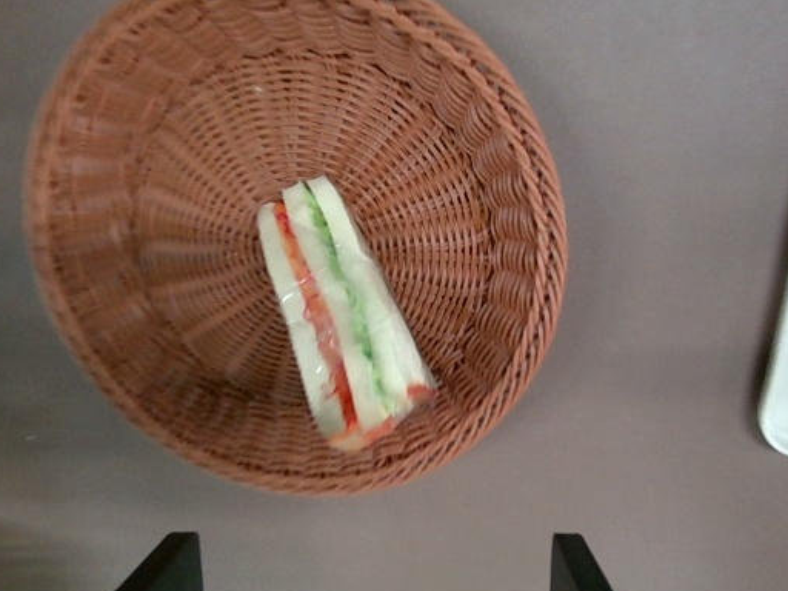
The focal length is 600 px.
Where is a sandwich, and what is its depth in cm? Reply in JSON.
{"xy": [365, 373], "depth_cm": 28.3}
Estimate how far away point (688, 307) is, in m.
0.379
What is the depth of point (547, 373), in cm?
40.0
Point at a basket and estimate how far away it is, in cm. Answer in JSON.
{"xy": [225, 88], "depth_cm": 32.7}
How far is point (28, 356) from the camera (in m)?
0.411
